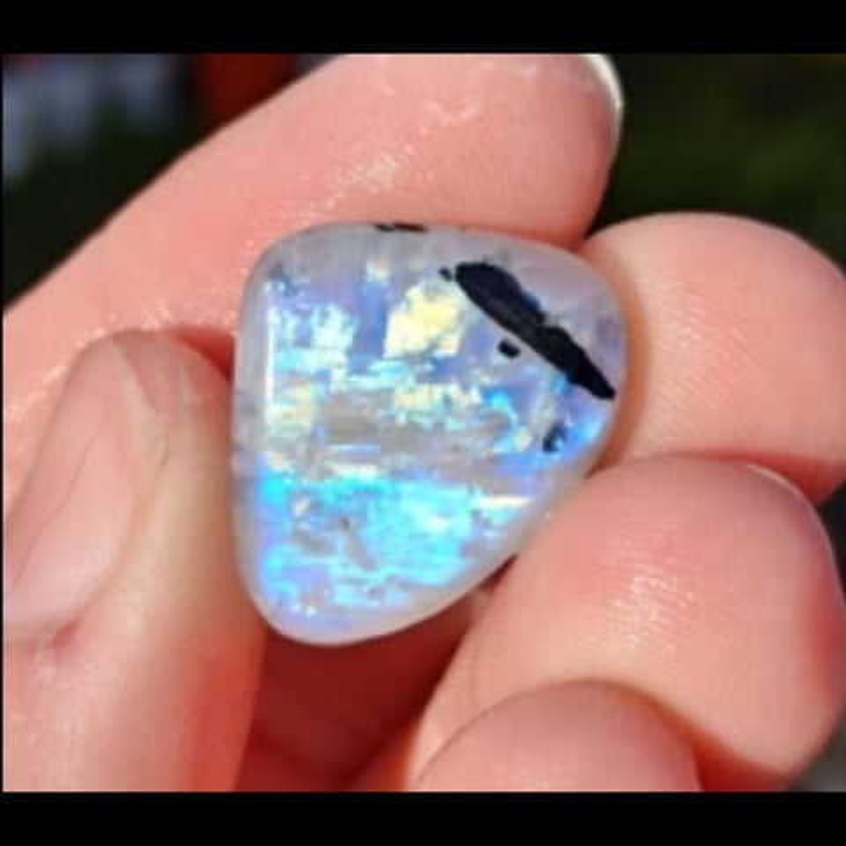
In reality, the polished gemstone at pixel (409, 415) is 18mm wide.
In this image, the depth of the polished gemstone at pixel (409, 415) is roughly 133mm.
